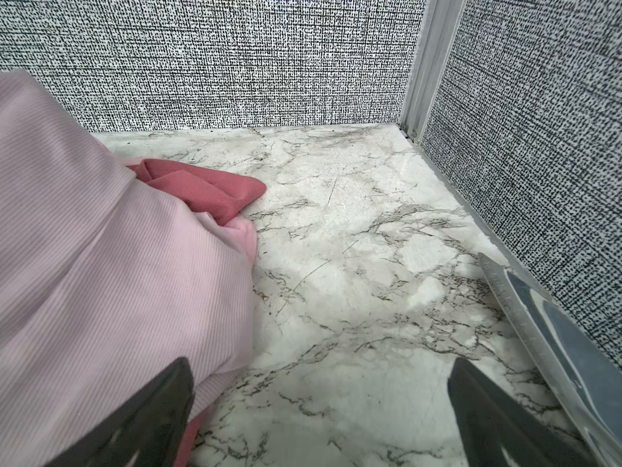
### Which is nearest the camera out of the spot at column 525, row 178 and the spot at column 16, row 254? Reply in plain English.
Pretty sure it's the spot at column 16, row 254.

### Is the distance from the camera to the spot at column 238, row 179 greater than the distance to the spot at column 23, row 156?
Yes

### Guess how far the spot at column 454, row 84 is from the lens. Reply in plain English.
0.373 meters.

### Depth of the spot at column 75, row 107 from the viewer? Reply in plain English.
That's 0.385 meters.

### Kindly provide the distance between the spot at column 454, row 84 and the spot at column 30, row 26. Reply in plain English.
Roughly 0.559 meters.

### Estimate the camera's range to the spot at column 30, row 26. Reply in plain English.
Depth: 0.327 meters.

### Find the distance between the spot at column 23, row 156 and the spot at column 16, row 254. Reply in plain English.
roughly 0.052 meters

